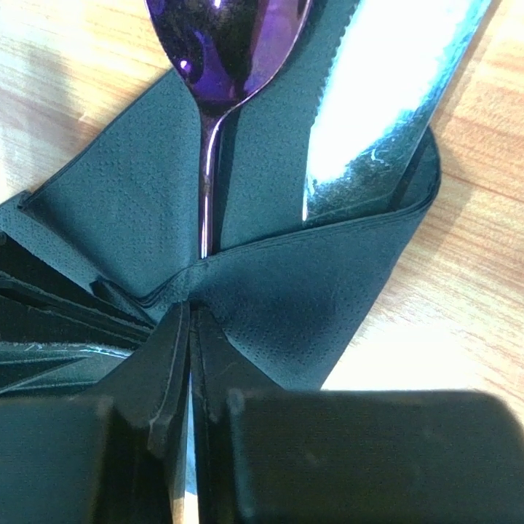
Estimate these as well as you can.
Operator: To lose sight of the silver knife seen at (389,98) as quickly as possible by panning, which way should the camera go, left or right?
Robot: Left
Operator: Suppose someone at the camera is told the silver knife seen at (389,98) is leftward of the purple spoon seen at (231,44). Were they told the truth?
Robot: No
